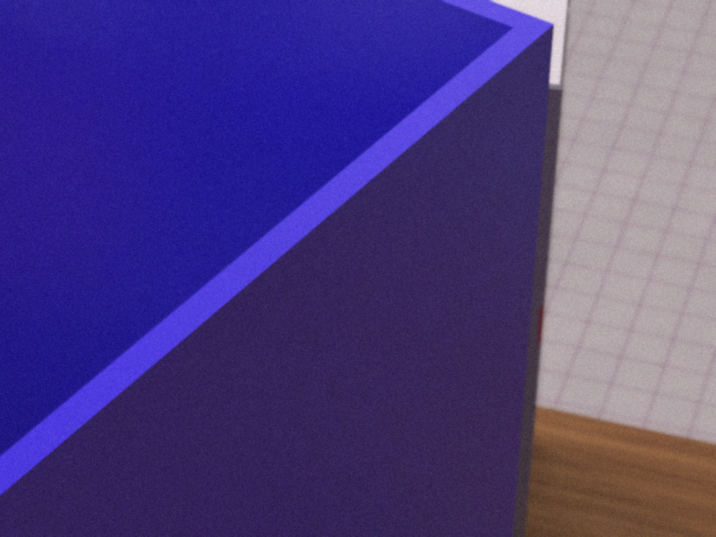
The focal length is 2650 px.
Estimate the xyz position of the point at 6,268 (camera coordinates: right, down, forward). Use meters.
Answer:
(-0.080, 0.000, 0.607)

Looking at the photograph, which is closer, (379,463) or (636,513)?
(379,463)

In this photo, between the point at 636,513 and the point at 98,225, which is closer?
the point at 98,225

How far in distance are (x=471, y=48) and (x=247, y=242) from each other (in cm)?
8.5

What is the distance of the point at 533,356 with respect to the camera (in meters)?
0.629

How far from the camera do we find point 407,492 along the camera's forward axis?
0.506 metres

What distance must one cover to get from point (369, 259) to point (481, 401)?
74 millimetres

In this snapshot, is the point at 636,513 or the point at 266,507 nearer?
the point at 266,507

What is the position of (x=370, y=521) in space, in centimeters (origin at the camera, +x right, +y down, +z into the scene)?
(0.2, 4.7, 49.5)

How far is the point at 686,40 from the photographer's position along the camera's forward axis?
243.1cm

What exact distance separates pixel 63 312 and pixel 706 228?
1.638 metres

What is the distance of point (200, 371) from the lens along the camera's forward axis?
418mm

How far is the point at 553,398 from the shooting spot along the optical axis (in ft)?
6.641

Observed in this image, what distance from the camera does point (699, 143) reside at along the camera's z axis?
2300mm

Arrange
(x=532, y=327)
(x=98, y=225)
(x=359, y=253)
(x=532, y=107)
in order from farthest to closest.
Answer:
(x=532, y=327)
(x=98, y=225)
(x=532, y=107)
(x=359, y=253)

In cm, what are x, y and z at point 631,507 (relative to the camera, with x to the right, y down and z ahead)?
(7.3, 6.4, 70.6)

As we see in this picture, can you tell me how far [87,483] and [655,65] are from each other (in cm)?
203.1

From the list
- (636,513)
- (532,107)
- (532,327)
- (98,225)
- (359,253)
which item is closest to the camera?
(359,253)

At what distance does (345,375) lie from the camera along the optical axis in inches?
18.23

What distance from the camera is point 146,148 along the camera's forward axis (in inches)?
21.96

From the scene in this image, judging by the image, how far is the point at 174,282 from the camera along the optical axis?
1.887 ft

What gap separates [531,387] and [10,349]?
0.124 m

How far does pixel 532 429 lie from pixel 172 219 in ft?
0.404
